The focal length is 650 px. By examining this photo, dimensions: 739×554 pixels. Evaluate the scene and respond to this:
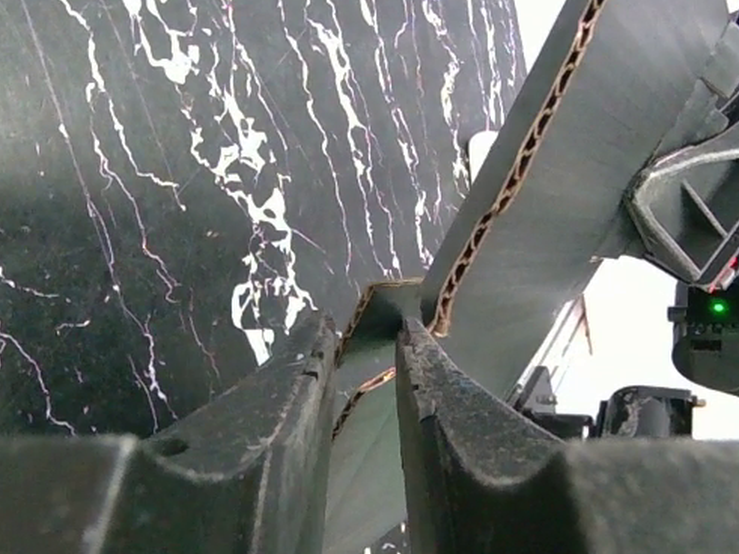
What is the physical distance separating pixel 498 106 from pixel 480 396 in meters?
0.570

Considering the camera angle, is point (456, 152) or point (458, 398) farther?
point (456, 152)

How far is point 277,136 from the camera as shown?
33.0 cm

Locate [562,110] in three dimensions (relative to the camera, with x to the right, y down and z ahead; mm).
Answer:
(49, -43, 165)

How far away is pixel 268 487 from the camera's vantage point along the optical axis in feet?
0.212

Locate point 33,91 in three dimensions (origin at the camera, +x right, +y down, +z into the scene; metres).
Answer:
(-0.114, -0.063, 0.218)

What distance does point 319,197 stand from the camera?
1.177 feet

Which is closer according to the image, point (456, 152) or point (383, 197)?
point (383, 197)

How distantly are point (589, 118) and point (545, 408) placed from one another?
518mm

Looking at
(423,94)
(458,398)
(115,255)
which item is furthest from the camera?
(423,94)

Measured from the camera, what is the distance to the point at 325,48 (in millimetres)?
372

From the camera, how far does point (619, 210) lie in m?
0.252

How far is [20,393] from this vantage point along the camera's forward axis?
209mm

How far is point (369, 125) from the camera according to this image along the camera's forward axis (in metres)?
0.410

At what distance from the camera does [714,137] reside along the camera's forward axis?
0.893ft

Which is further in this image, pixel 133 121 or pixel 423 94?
pixel 423 94

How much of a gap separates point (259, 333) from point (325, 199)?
0.092 meters

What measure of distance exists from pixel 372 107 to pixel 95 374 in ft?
0.825

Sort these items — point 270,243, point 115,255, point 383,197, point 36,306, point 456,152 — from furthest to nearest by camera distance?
point 456,152
point 383,197
point 270,243
point 115,255
point 36,306

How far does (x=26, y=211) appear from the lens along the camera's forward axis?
214 mm

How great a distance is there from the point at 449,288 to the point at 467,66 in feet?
1.434

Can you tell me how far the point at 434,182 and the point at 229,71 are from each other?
21.8 centimetres

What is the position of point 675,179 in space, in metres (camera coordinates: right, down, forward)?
(0.122, -0.039, 0.256)
